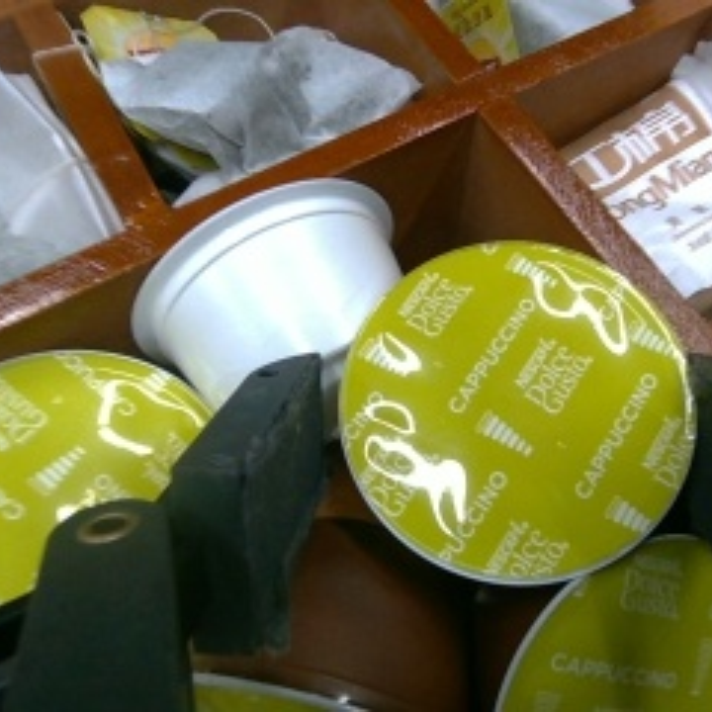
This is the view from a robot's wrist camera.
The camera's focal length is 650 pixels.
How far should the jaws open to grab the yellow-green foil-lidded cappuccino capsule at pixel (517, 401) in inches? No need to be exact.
2
